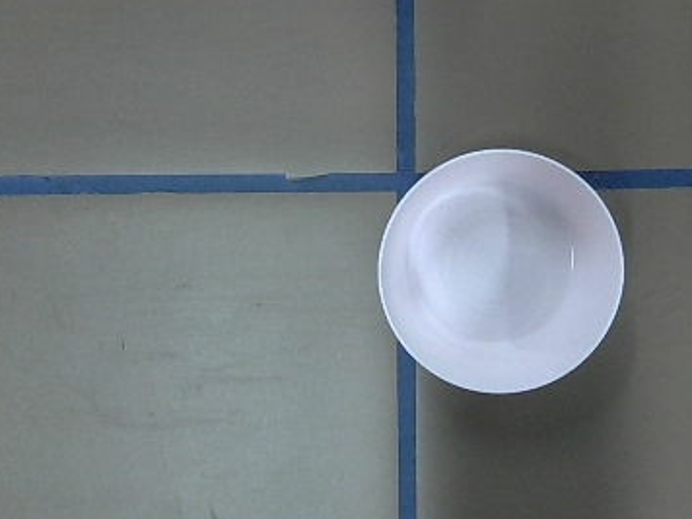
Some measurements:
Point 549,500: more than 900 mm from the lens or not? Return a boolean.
False
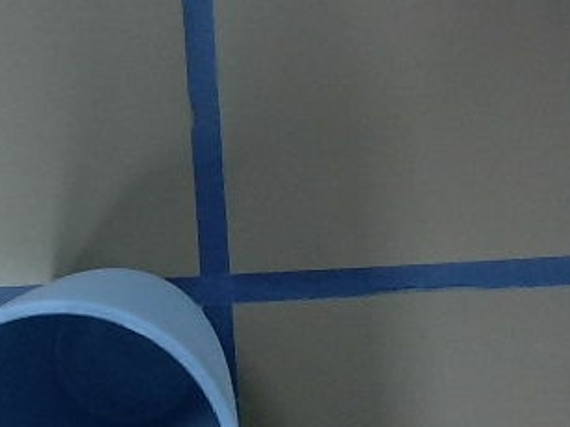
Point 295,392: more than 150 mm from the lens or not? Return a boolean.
True
